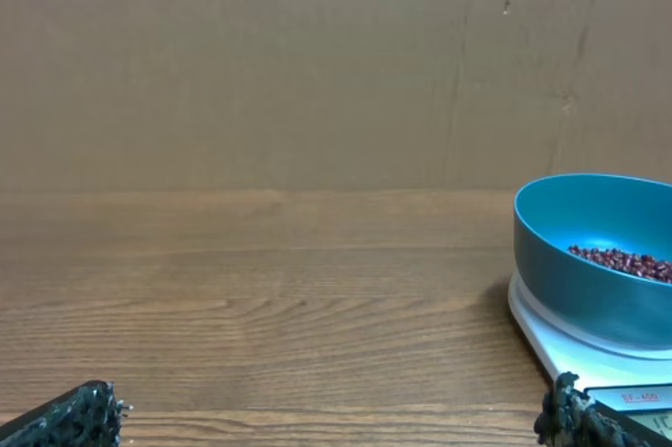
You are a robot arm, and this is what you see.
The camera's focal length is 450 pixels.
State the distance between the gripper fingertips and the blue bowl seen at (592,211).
37.4 cm

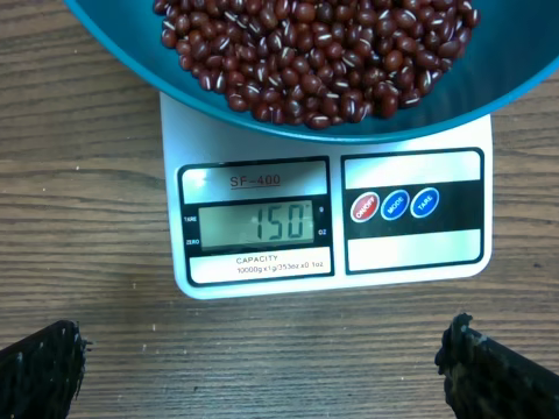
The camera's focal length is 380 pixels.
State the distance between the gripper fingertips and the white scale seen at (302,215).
8.7 cm

